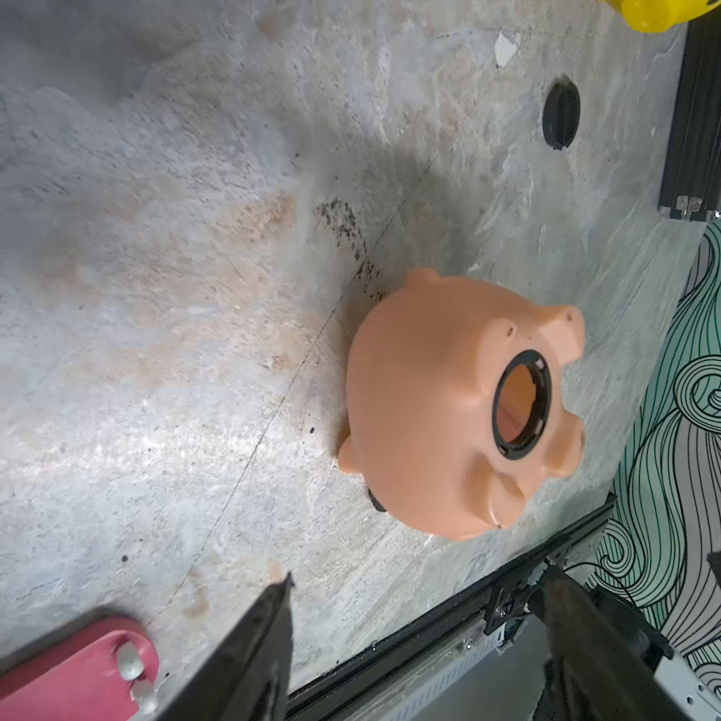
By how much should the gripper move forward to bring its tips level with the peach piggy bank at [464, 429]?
Around 6.5 cm to go.
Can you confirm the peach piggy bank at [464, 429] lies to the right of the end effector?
yes
